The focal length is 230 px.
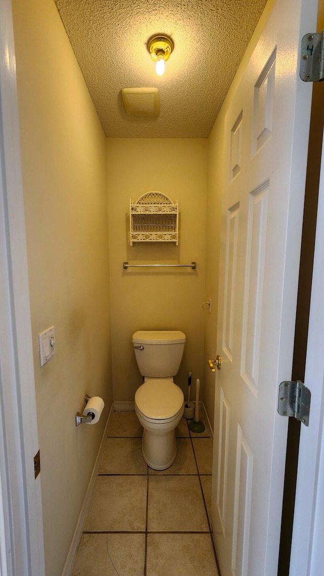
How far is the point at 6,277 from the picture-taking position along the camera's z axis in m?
0.47

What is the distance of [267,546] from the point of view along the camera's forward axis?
596mm

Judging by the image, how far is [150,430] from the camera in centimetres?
150

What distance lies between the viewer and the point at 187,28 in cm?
107

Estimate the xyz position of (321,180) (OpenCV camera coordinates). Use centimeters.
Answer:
(34, -23, 48)

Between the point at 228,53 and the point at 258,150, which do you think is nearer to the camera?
the point at 258,150

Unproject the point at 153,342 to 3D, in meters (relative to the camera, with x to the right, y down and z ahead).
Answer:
(-0.07, 0.46, 1.92)

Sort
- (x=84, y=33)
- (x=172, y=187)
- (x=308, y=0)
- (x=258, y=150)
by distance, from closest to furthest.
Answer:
(x=308, y=0) → (x=258, y=150) → (x=84, y=33) → (x=172, y=187)

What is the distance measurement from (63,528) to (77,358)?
2.30 feet

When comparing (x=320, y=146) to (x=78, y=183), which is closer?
(x=320, y=146)

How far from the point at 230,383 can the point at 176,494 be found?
1.02m

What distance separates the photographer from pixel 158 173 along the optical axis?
2.03m

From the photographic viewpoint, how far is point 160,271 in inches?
83.0

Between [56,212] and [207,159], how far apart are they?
1.57m

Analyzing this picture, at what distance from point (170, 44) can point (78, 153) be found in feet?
2.29

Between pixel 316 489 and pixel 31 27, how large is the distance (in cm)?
154

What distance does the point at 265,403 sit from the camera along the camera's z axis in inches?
24.5

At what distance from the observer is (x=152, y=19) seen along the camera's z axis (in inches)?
40.4

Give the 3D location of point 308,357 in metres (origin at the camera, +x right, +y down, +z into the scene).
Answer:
(0.33, 0.16, 0.52)

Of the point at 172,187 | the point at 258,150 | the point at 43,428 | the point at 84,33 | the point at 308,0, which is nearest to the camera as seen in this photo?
the point at 308,0

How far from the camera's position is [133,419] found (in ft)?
6.89

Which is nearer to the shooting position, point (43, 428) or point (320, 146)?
point (320, 146)

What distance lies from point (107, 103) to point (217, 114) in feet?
2.58
